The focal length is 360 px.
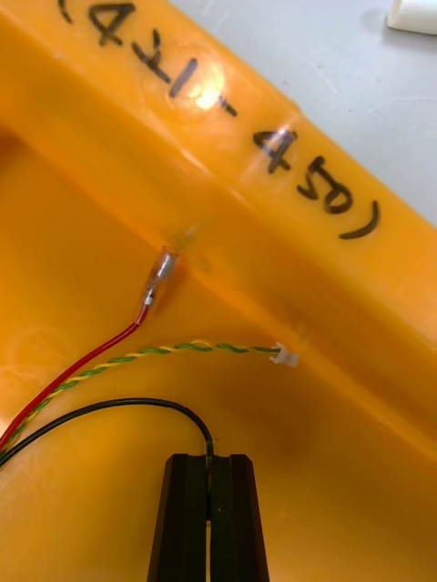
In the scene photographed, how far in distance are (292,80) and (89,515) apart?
15.3 cm

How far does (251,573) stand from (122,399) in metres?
0.056

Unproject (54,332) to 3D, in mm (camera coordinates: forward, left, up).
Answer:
(107, 47, -12)

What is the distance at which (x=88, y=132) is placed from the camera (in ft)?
0.211

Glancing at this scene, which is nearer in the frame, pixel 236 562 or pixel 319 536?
pixel 236 562

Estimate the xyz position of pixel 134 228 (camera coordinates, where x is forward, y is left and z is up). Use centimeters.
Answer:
(11.0, 2.3, 1.9)

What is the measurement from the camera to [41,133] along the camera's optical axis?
0.089 metres

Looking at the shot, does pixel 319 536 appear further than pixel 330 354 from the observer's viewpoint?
Yes

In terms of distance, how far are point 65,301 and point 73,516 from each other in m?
0.063

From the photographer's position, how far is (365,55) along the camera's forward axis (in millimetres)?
126

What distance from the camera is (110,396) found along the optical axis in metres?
0.107

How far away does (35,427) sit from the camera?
0.105 m

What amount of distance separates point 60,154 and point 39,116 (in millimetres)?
19

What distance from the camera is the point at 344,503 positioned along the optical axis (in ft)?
0.370

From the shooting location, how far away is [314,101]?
0.123 meters

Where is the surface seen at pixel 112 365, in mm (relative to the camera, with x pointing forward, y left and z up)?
(108, 30, -22)

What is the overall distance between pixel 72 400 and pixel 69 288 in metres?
0.033

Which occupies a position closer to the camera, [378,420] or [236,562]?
[236,562]

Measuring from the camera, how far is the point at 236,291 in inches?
3.81

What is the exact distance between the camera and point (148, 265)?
11.2 centimetres

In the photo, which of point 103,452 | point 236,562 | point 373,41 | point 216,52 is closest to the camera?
point 216,52

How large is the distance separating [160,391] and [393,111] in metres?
0.124

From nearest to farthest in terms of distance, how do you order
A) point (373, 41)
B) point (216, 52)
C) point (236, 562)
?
point (216, 52)
point (236, 562)
point (373, 41)
